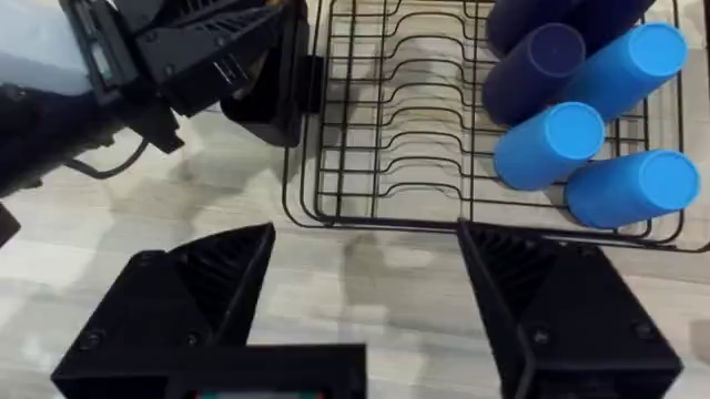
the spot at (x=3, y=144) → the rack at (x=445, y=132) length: 39.4 centimetres.
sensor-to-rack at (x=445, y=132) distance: 47.8 centimetres.
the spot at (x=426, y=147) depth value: 47.7 centimetres.
